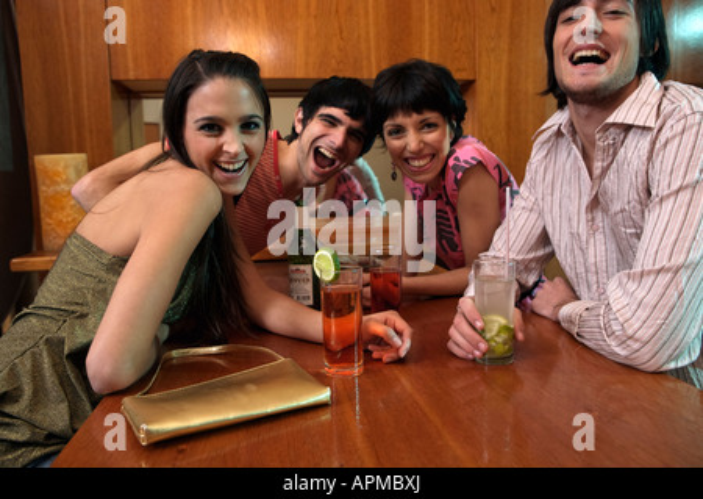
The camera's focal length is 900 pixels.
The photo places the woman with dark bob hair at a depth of 1.89 m.
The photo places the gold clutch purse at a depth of 1.04 m.
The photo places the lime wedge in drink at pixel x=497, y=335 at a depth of 1.20 m.
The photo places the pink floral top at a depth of 1.89 m.
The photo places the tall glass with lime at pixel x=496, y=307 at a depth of 1.23 m.
